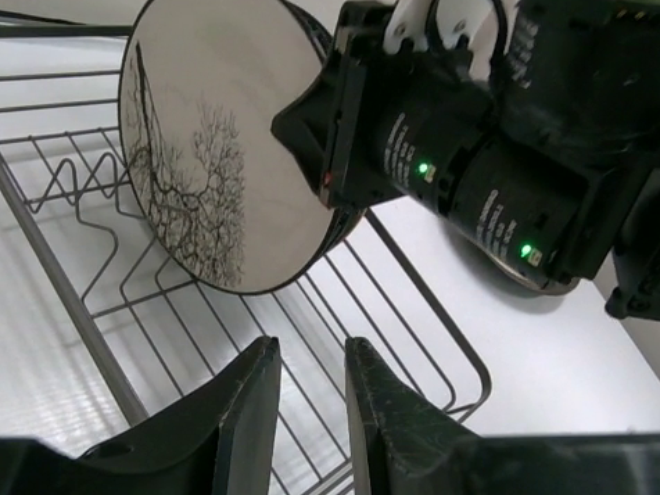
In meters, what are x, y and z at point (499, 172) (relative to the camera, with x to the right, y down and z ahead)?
(0.066, -0.029, 0.213)

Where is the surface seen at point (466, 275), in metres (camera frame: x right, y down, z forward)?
(0.169, 0.035, 0.669)

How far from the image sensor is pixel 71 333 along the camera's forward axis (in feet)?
1.304

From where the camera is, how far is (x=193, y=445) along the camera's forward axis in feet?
0.239

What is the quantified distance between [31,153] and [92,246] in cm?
10.4

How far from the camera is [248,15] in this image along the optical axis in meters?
0.330

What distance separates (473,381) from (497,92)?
0.436 metres

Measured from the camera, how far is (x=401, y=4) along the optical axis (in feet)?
0.763

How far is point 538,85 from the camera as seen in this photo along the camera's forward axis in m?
0.176

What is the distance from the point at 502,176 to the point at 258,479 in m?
0.151

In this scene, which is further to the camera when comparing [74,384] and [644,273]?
[74,384]

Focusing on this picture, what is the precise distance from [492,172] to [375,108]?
6.6 cm

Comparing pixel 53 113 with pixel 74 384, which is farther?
pixel 53 113

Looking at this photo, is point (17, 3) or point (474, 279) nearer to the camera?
point (17, 3)

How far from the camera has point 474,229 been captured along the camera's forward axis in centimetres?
22.3

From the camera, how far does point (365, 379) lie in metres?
0.105

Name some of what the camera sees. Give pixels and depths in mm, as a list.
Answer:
- rack (38, 154): 476 mm
- held plate (210, 140): 383 mm

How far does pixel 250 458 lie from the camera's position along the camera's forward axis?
101 mm
